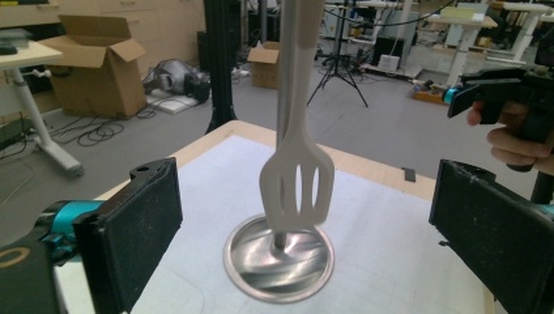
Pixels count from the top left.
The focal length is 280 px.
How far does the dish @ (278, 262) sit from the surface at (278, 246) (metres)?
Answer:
0.02 m
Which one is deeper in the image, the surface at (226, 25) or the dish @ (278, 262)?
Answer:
the surface at (226, 25)
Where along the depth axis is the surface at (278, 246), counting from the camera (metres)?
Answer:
0.38 m
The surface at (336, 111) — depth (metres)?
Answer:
2.43 m
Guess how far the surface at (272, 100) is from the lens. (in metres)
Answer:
2.58 m
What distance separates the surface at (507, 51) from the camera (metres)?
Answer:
3.90 m
